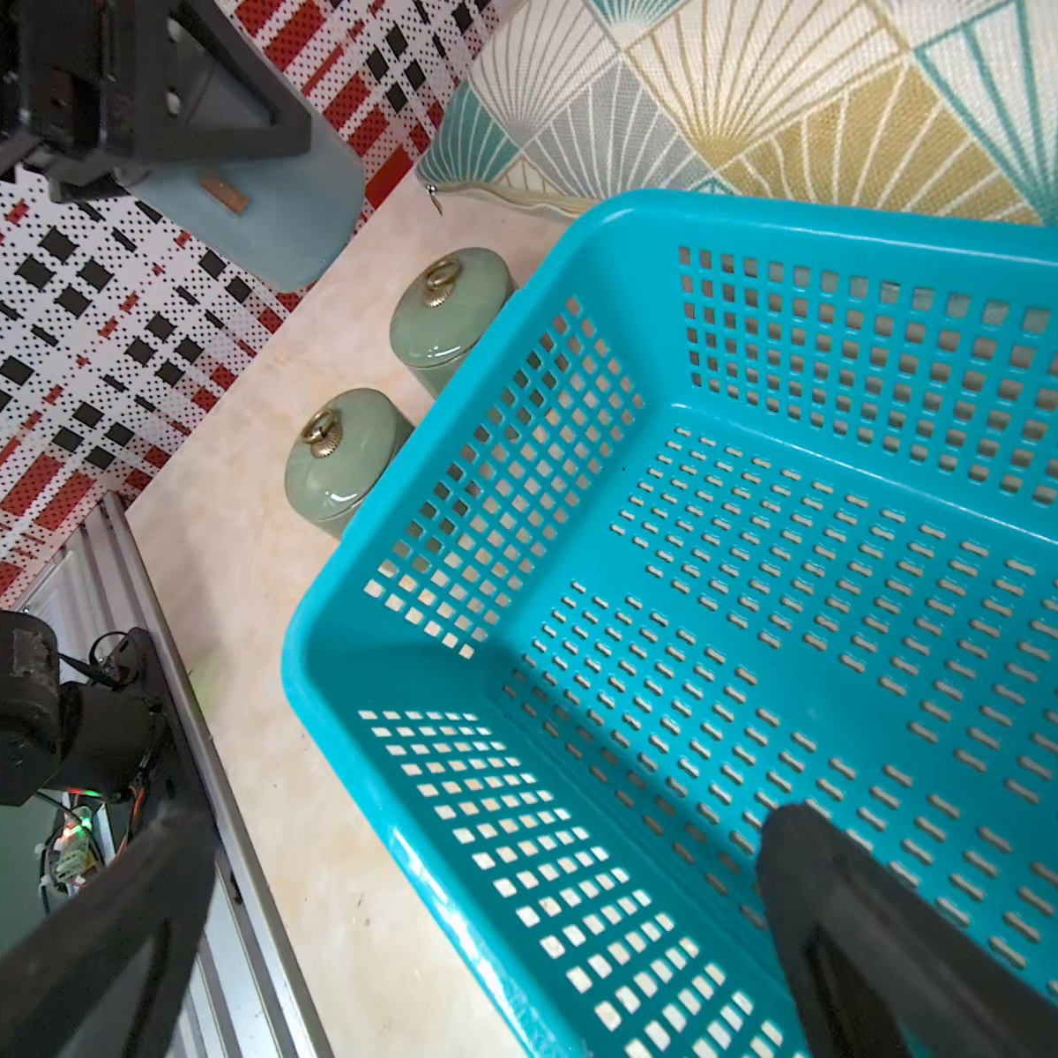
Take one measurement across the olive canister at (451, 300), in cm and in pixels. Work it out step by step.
True span: about 7.8 cm
Edges: (405, 365), (489, 250)
Span in the image = sqrt((489 - 405)^2 + (365 - 250)^2) = 142 px
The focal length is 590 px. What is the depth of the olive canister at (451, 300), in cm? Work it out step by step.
Distance = focal length * true span / span in the image = 590 * 7.8 / 142 = 32.4 cm
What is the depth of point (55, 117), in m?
0.193
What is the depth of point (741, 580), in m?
0.280
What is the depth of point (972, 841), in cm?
20.5
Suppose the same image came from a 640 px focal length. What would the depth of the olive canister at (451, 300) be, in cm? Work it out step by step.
Distance = focal length * true span / span in the image = 640 * 7.8 / 142 = 35.2 cm
